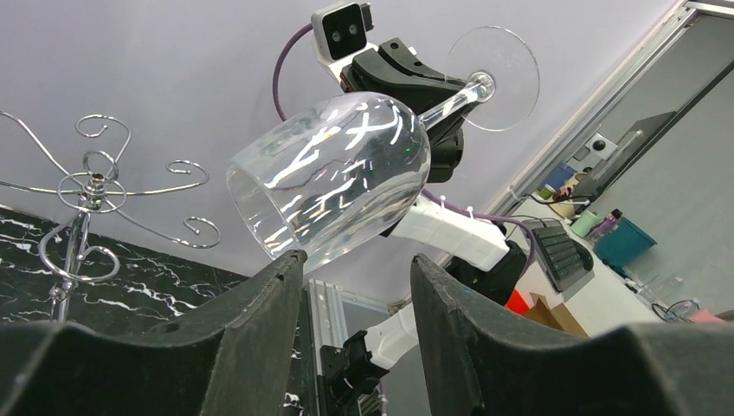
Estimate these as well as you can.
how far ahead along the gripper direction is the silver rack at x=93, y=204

0.153 meters

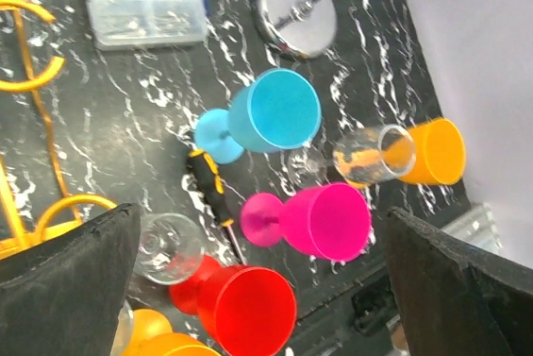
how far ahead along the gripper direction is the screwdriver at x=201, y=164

0.245 meters

